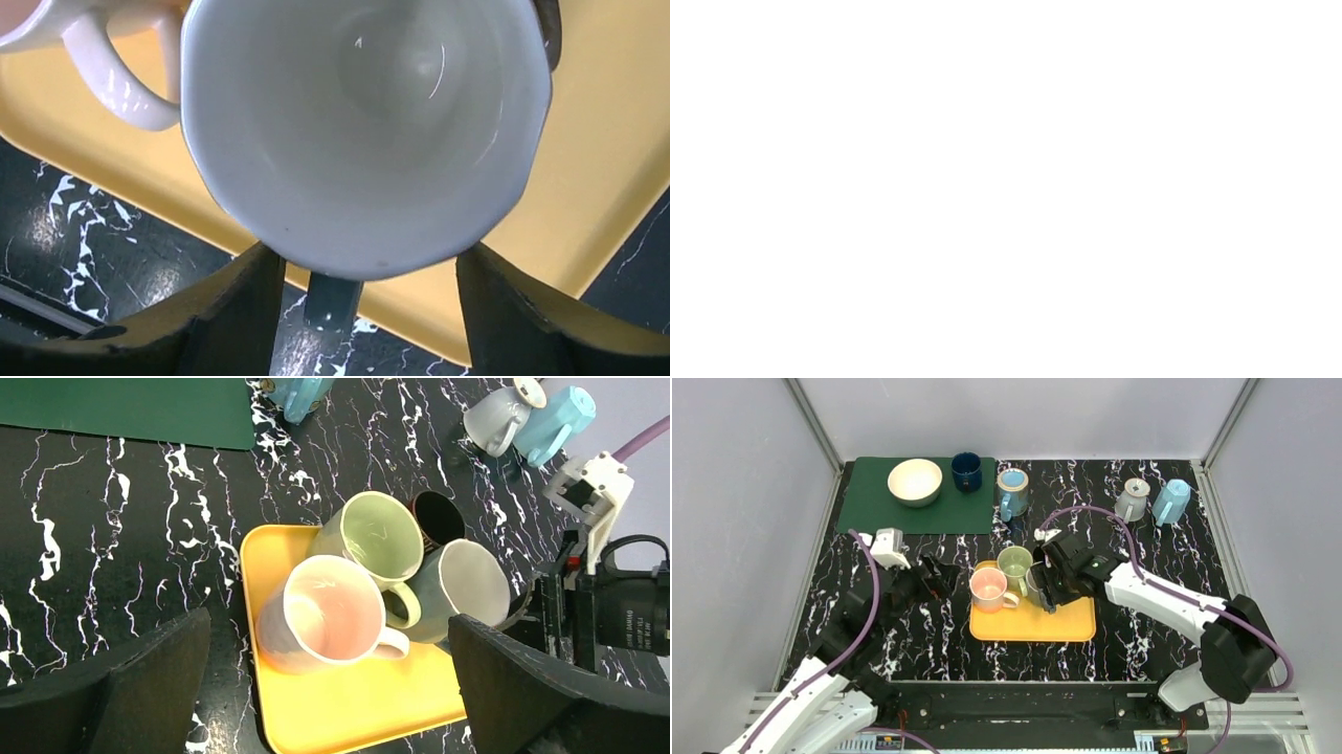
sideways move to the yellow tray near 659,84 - Right by 12 cm
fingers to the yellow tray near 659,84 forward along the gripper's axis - 8 cm
